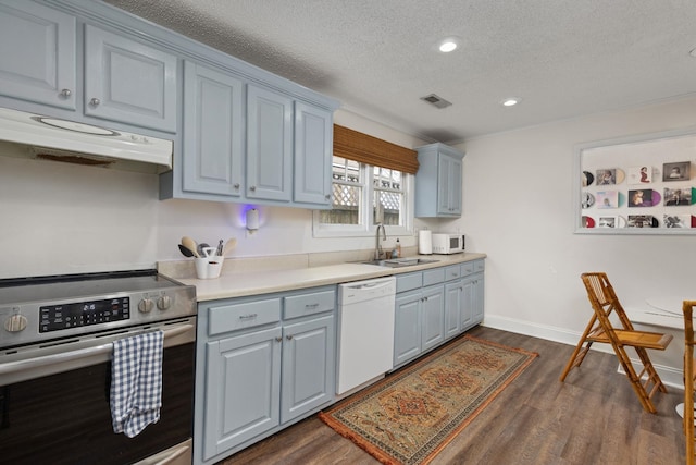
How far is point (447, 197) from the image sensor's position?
4.16 m

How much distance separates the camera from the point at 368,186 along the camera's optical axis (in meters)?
3.57

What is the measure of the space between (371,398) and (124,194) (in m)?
2.16

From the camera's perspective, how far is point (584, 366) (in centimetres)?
304

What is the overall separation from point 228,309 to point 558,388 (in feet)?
8.63

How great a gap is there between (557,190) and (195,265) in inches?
149

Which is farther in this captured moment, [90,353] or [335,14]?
[335,14]

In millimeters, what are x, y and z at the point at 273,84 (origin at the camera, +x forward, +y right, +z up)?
(2207, -508, 1008)

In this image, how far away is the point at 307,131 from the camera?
2459 mm

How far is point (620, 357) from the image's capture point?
2.40 m

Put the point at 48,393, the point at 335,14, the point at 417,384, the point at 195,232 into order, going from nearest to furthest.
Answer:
1. the point at 48,393
2. the point at 335,14
3. the point at 195,232
4. the point at 417,384

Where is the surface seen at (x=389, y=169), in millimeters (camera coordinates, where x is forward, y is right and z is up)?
(3787, 490, 737)

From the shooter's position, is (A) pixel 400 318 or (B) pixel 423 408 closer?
(B) pixel 423 408

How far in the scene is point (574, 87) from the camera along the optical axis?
2.81 metres

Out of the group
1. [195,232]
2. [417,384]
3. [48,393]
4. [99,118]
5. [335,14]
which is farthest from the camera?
[417,384]

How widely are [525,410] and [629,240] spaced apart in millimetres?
2175

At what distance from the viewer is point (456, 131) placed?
13.5 feet

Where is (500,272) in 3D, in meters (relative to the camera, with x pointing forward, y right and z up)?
(4.13, 1.95, -0.51)

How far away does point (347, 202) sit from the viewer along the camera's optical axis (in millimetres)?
3416

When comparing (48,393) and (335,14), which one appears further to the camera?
(335,14)

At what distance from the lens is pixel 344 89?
2.90 m

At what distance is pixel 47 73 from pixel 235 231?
4.31 feet

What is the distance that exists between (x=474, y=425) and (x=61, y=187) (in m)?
2.83
